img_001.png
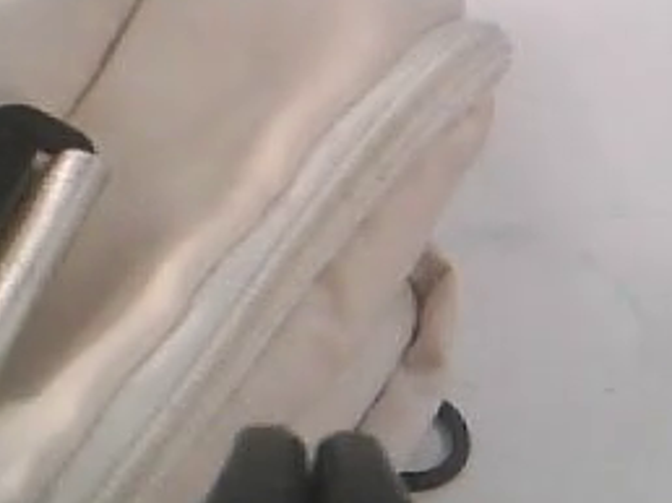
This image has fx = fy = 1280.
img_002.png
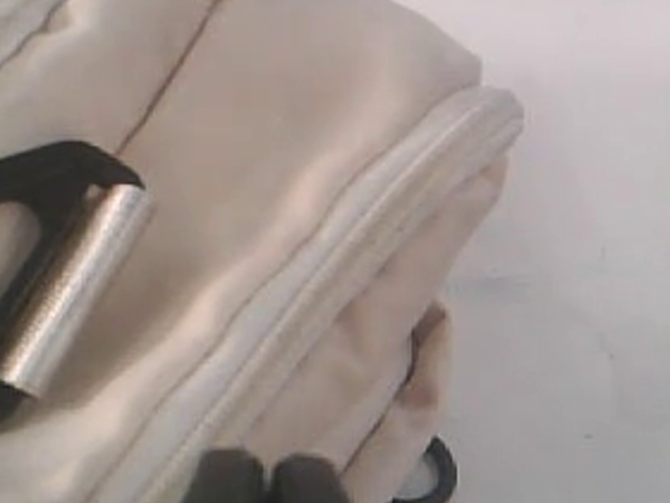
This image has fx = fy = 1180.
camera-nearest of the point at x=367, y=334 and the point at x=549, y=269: point at x=367, y=334
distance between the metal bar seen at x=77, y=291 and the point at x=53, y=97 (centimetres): 3.7
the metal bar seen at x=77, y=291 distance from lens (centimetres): 18.7
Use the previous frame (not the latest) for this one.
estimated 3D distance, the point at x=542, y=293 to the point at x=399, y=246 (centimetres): 18.8
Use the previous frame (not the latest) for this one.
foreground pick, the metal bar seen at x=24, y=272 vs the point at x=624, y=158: metal bar seen at x=24, y=272
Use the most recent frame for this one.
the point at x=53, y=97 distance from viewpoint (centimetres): 20.2
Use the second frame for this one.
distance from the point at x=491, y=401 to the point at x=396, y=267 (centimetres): 17.0
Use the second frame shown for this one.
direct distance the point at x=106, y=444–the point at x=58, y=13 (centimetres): 8.8
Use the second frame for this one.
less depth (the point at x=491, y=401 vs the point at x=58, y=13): point at x=58, y=13
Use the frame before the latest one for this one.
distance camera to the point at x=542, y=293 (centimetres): 39.9
